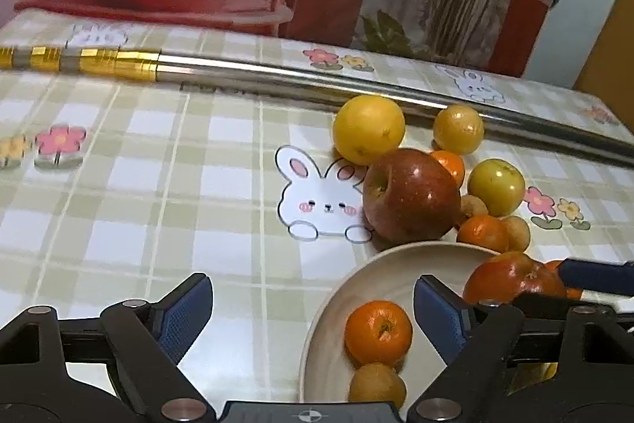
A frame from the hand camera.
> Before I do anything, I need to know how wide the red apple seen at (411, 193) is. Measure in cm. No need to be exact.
It measures about 6 cm.
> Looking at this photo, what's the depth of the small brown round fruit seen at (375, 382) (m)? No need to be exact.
0.18 m or so.
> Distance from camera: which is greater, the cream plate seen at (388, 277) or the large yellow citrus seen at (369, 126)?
The more distant is the large yellow citrus.
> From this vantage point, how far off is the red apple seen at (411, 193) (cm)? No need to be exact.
25 cm from the camera.
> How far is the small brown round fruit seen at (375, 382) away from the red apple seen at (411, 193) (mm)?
Estimated: 112 mm.
